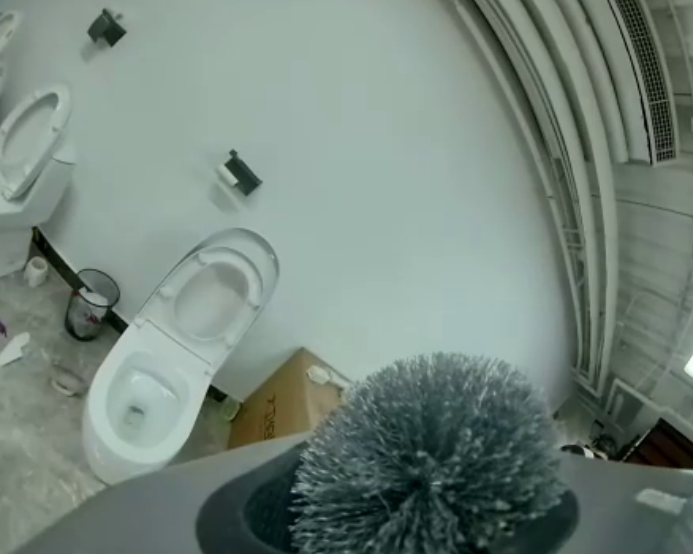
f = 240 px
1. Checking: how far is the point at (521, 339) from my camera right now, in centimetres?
170.1 centimetres
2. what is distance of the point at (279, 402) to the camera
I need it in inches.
40.0 inches
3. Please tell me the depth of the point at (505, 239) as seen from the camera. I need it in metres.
1.380 metres
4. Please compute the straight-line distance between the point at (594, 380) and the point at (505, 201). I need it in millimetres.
2814 millimetres
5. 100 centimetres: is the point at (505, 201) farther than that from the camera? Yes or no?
yes
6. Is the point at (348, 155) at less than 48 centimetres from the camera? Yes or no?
no
